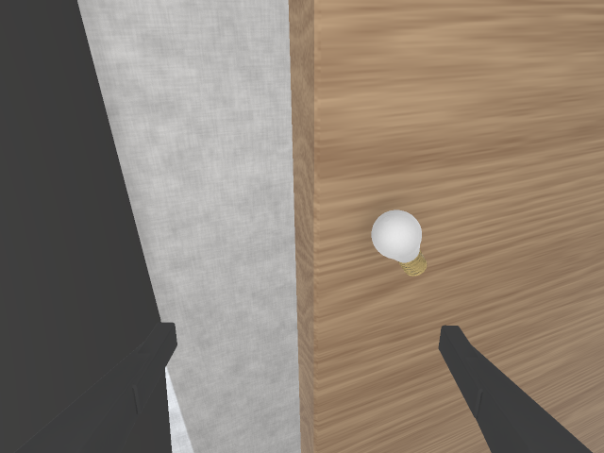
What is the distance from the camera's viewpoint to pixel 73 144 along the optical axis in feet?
1.218

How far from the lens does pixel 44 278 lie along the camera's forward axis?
0.748 ft

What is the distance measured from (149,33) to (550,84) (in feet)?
2.173

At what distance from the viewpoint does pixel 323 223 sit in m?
0.166

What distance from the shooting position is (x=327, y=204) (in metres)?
0.162

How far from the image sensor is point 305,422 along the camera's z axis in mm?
258

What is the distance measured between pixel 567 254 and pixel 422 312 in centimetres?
11.8

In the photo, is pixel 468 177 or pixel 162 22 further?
pixel 162 22

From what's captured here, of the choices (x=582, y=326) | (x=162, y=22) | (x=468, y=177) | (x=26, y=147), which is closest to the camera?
(x=468, y=177)

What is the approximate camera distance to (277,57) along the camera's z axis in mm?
743

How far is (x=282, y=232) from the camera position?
0.935 m

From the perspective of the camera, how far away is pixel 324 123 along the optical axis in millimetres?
145

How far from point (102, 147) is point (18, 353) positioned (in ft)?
1.448

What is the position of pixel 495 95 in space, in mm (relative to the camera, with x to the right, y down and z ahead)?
(88, -59, 169)

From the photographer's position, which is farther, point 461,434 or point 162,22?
point 162,22

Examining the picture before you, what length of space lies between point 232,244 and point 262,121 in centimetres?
29.9

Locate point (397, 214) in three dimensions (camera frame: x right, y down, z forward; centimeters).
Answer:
(4.2, -0.5, 16.3)
